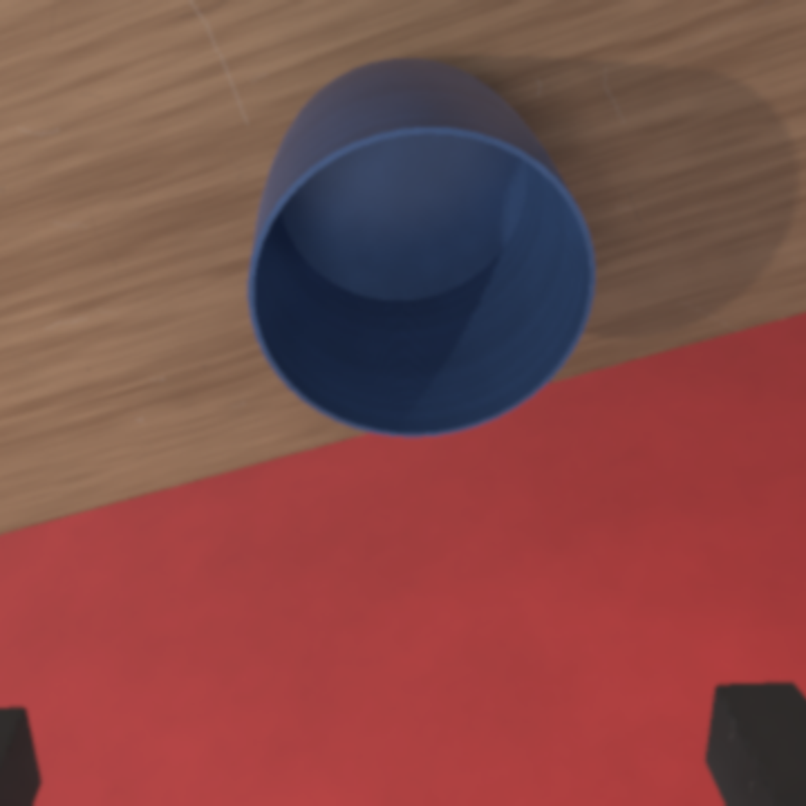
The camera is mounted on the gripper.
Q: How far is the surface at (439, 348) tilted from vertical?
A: Around 3°
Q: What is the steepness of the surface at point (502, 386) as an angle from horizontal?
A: Around 90°
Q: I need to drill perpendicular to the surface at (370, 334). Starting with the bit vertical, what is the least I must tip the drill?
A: Around 85°
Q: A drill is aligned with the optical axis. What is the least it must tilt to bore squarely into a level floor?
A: Around 34°
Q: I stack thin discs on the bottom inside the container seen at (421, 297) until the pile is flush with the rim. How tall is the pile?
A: Around 6 cm
